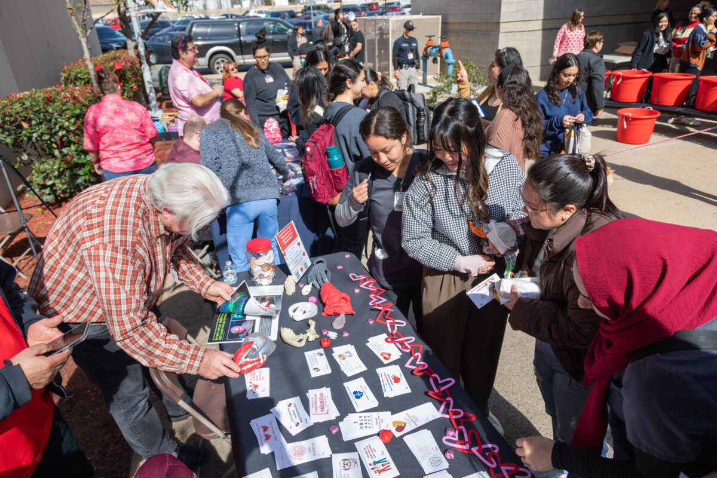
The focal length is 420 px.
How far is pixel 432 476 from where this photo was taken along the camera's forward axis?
1.41 m

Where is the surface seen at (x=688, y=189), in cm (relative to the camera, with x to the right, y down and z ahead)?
(431, -65, 547)

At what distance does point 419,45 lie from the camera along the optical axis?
12.9 meters

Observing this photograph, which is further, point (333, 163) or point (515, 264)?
point (333, 163)

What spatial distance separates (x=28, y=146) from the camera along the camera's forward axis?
5.54 meters

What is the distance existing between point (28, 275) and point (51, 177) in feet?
5.32

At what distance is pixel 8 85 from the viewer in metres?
5.90

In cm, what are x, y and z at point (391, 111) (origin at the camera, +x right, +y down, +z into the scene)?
(19, -75, 245)

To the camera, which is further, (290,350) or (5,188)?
(5,188)

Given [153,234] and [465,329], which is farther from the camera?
[465,329]

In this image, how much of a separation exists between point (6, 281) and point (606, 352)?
2.45 metres

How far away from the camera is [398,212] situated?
251 cm

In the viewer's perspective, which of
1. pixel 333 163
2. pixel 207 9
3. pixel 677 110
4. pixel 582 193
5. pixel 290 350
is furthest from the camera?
pixel 207 9

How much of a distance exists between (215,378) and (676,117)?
9.56m

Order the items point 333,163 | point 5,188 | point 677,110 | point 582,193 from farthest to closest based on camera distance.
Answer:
point 677,110 > point 5,188 > point 333,163 > point 582,193

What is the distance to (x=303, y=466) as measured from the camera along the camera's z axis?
1.47 m

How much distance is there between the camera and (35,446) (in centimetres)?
165

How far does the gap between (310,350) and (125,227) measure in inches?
38.4

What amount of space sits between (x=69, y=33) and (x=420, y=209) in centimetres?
1145

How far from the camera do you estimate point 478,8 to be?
1232 centimetres

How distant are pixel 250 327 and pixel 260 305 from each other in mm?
135

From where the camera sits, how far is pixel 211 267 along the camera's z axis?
4.55m

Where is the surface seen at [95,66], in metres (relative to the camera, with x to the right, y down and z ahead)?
(-4.42, -2.91, 7.03)
